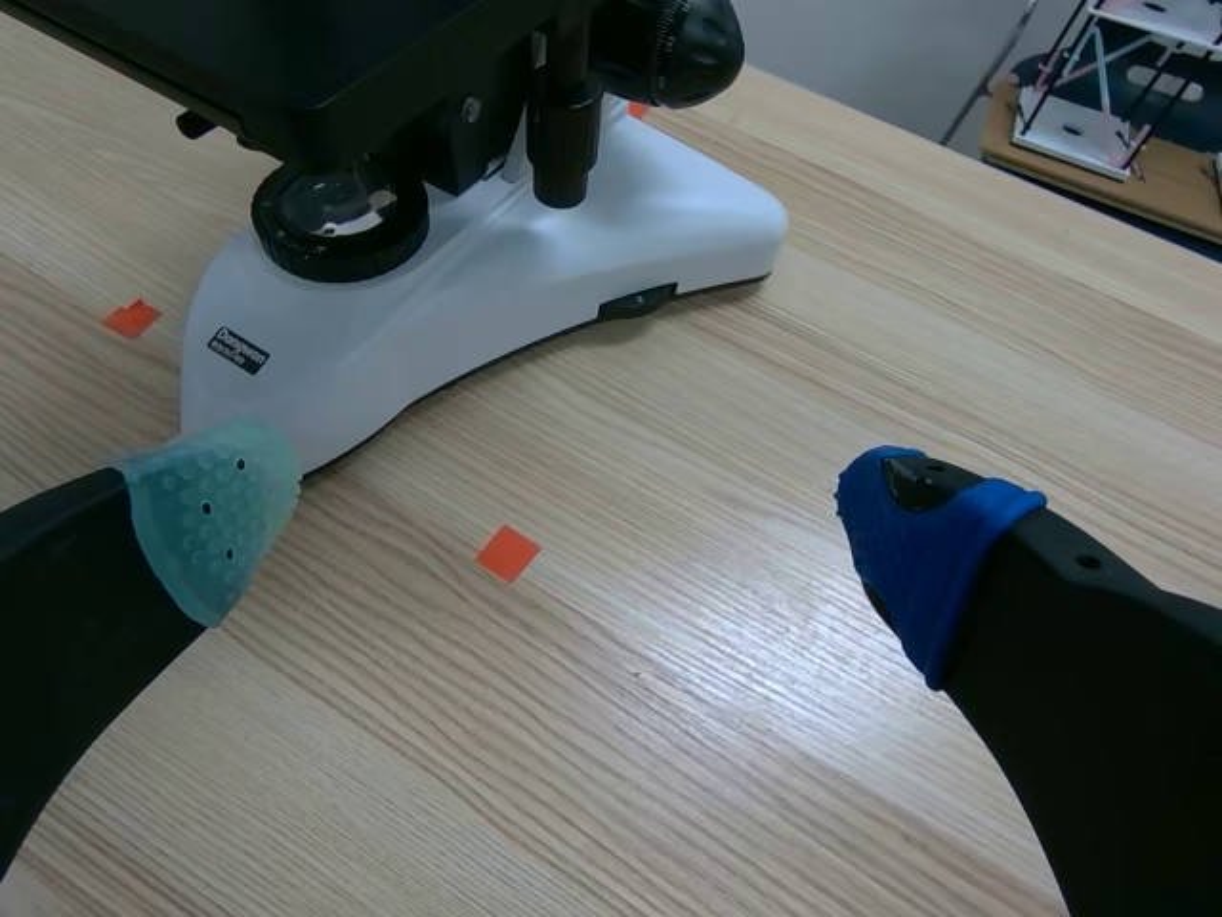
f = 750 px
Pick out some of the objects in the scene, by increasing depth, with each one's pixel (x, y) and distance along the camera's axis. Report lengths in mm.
- white microscope: [461, 186]; 306 mm
- orange tape square: [508, 553]; 306 mm
- orange tape square: [130, 321]; 345 mm
- white metal frame: [1102, 142]; 1008 mm

